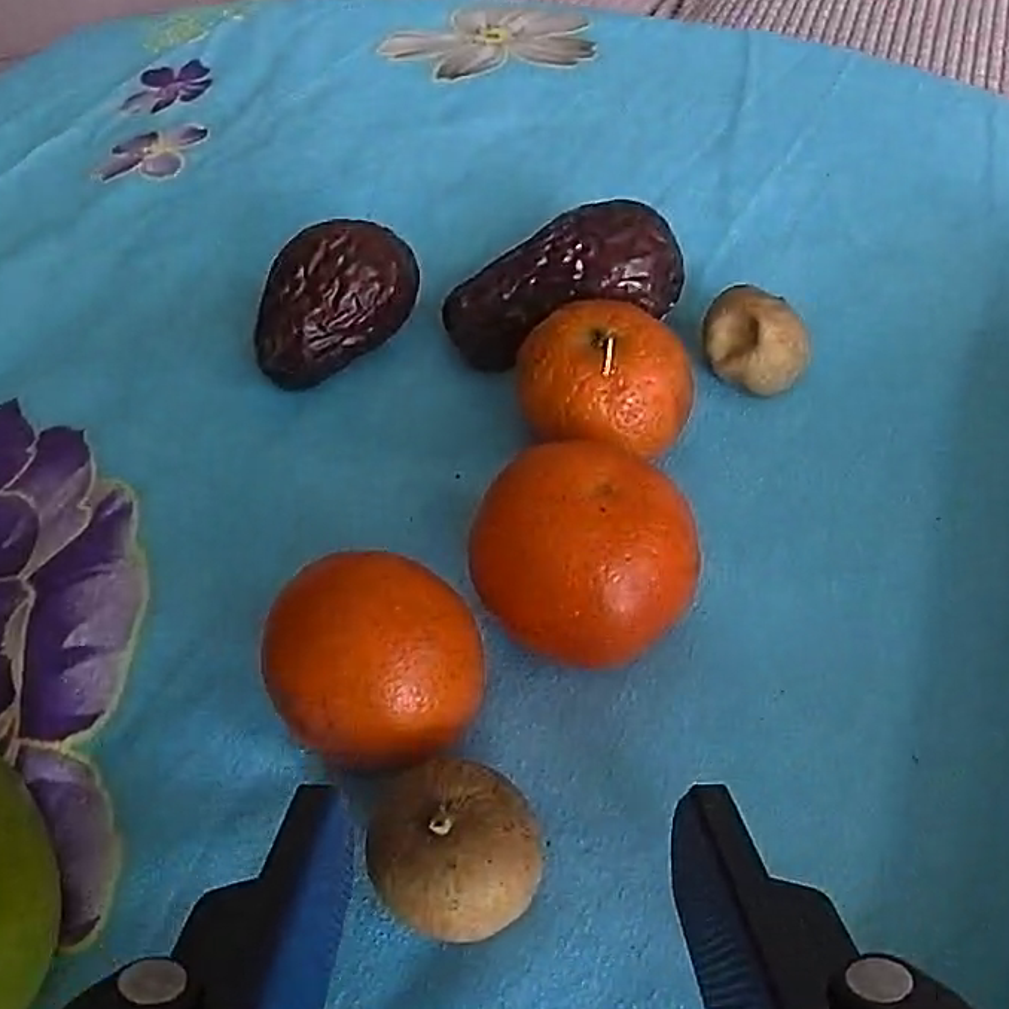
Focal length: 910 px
<question>Rebuilding this photo as paper cutout layers, should the small brown fruit near [453, 838] be placed in front of the wrinkly dark-brown date-like fruit near [610, 247]?
A) yes
B) no</question>
<answer>A)</answer>
<question>Were the wrinkly dark-brown date-like fruit near [610, 247] and the small brown fruit near [453, 838] swapped, would the camera then see the small brown fruit near [453, 838] to the right or left of the wrinkly dark-brown date-like fruit near [610, 247]?
A) left
B) right</question>
<answer>B)</answer>
<question>Which edge should a side-to-side scan start from, left or right, if the wrinkly dark-brown date-like fruit near [610, 247] is meant to come after the small brown fruit near [453, 838]?
A) right
B) left</question>
<answer>B)</answer>
